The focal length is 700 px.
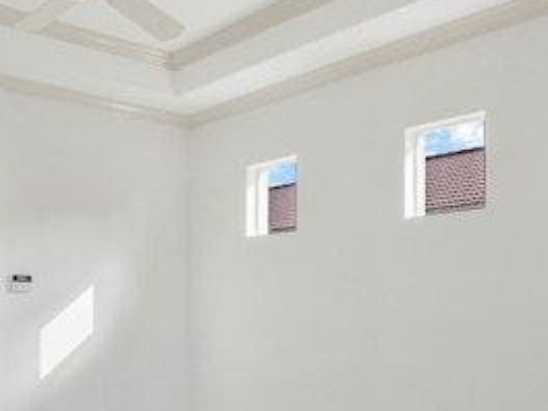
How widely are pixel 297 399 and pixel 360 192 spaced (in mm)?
1596

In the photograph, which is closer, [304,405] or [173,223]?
[304,405]

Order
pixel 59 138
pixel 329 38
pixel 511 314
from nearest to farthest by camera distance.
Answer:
pixel 511 314 → pixel 329 38 → pixel 59 138

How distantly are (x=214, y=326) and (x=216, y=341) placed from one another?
0.13 meters

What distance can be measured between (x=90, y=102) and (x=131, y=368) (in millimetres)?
2170

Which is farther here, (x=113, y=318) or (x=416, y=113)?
(x=113, y=318)

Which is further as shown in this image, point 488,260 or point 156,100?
point 156,100

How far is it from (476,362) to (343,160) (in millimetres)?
1699

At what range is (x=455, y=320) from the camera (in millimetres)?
4115

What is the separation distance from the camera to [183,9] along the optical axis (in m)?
4.80

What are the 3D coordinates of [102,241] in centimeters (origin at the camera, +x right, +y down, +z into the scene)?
(-139, 31, 572)

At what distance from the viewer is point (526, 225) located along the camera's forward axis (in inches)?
152

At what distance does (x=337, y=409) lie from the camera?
4766 millimetres

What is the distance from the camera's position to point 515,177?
3.93 m

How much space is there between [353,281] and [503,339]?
3.93 ft

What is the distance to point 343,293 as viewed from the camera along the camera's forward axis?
15.9 ft

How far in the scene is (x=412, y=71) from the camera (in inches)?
180

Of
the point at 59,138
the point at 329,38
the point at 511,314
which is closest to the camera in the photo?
the point at 511,314

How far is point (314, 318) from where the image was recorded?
5017mm

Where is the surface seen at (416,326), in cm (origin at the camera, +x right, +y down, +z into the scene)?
(89, 77, 433)

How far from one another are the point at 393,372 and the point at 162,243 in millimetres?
2519

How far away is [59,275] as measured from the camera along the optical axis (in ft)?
17.9

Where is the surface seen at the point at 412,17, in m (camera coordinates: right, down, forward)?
(0.80, -1.06, 4.21)
